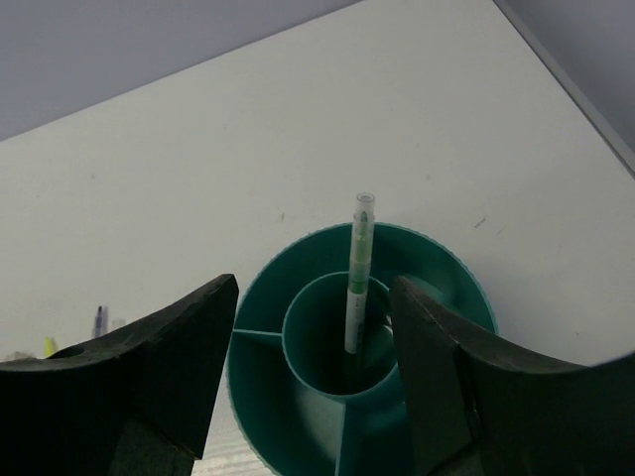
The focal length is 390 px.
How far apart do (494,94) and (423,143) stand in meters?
0.088

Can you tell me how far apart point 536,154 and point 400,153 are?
11.9cm

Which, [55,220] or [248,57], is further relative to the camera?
[248,57]

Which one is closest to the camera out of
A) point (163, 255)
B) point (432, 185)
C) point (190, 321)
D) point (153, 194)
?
point (190, 321)

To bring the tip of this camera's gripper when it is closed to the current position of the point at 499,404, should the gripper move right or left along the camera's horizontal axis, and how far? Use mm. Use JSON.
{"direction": "right", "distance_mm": 30}

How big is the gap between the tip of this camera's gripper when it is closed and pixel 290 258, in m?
0.105

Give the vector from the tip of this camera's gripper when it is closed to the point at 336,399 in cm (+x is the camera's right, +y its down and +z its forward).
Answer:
(1.1, 5.4, 2.4)

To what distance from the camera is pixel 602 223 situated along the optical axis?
29.6 cm

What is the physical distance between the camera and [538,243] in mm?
302

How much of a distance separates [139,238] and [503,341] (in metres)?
0.408

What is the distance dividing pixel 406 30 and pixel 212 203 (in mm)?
306

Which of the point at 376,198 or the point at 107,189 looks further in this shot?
the point at 107,189

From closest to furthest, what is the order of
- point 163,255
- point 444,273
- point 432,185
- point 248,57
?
1. point 444,273
2. point 432,185
3. point 163,255
4. point 248,57

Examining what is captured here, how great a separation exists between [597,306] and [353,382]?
0.595ft

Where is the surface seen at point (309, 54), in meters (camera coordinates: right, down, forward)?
(-0.022, -0.228, 0.486)

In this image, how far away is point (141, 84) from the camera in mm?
551

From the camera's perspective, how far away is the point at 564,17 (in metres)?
0.399

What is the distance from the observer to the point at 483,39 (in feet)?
1.385

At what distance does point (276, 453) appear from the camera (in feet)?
0.681

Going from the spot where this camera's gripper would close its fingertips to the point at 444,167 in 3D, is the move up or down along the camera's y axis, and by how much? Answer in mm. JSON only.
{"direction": "up", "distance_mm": 82}

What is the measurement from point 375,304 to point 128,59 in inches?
19.66

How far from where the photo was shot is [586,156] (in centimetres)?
32.6

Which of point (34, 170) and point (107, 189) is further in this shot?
point (34, 170)

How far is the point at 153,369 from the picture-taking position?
0.080 meters

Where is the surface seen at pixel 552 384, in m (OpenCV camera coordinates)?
(0.025, 0.017, 0.043)

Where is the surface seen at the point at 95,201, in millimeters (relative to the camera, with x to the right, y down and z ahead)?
(-275, -40, 461)

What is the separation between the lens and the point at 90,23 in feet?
1.550
